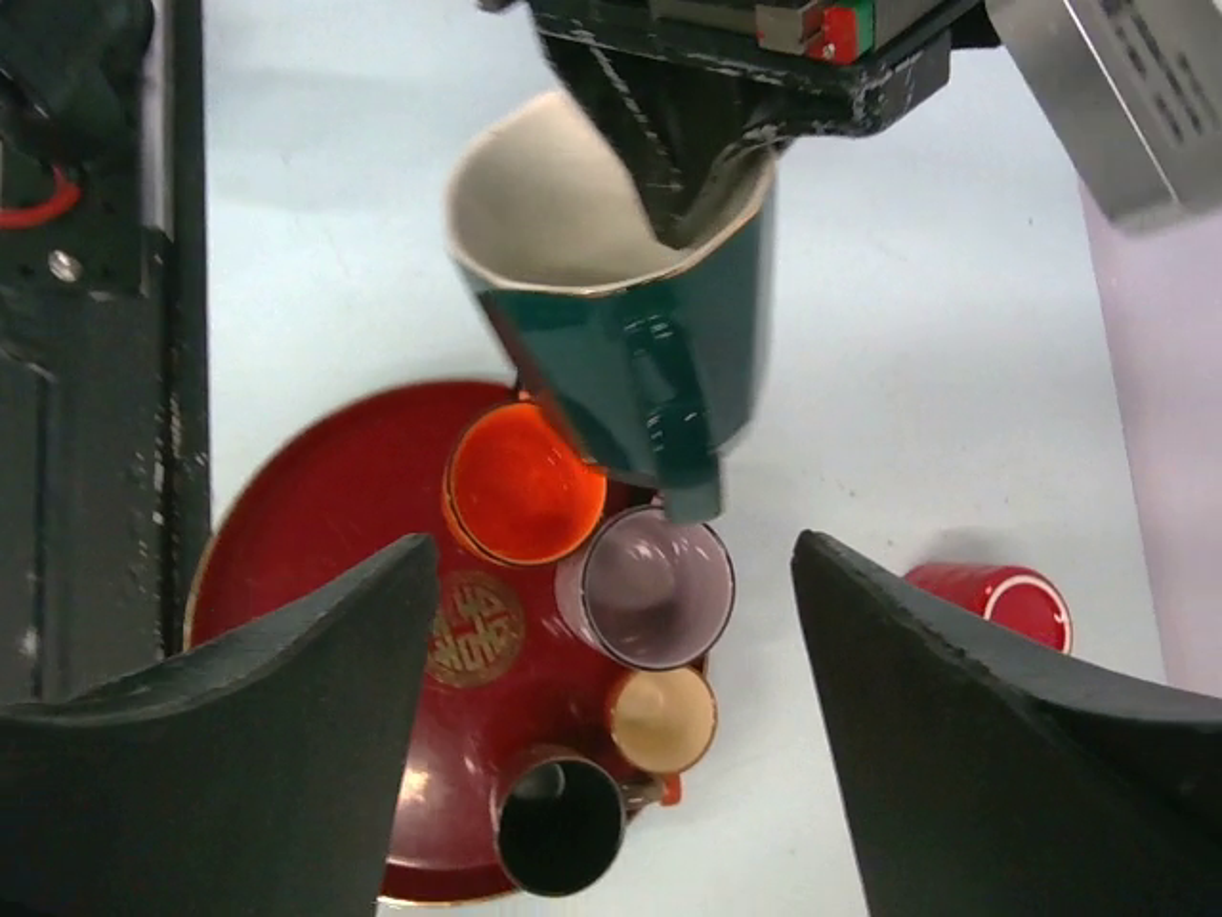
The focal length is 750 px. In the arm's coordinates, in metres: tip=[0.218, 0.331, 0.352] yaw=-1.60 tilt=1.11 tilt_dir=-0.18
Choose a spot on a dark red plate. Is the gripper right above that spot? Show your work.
Dark red plate: pixel (516, 682)
Spot straight below the gripper: (464, 595)
Gap right in the picture ≈ 0.034 m
Gap up in the picture ≈ -0.053 m
Picture right, in the arm's axes = (cos(yaw), sin(yaw)) = (cos(-1.60), sin(-1.60)) = (-0.029, -1.000)
Picture up, in the arm's axes = (-sin(yaw), cos(yaw)) = (1.000, -0.029)
Move = gap right × picture right + gap up × picture up = 0.034 × (-0.029, -1.000) + (-0.053) × (1.000, -0.029) = (-0.054, -0.032) m
Target = tip + move = (0.218, 0.331) + (-0.054, -0.032) = (0.164, 0.299) m
Distance to move = √((-0.054)² + (-0.032)²) = 0.063 m
Lined up (within 0.02 m)? 0.063 ≥ 0.02, so no
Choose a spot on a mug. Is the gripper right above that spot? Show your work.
Mug: pixel (634, 335)
Spot straight below the gripper: (464, 595)
Gap right in the picture ≈ 0.012 m
Gap up in the picture ≈ 0.055 m
Picture right, in the arm's axes = (cos(yaw), sin(yaw)) = (cos(-1.60), sin(-1.60)) = (-0.029, -1.000)
Picture up, in the arm's axes = (-sin(yaw), cos(yaw)) = (1.000, -0.029)
Move = gap right × picture right + gap up × picture up = 0.012 × (-0.029, -1.000) + 0.055 × (1.000, -0.029) = (0.055, -0.014) m
Target = tip + move = (0.218, 0.331) + (0.055, -0.014) = (0.273, 0.317) m
Distance to move = √(0.055² + (-0.014)²) = 0.057 m
Lined up (within 0.02 m)? 0.057 ≥ 0.02, so no
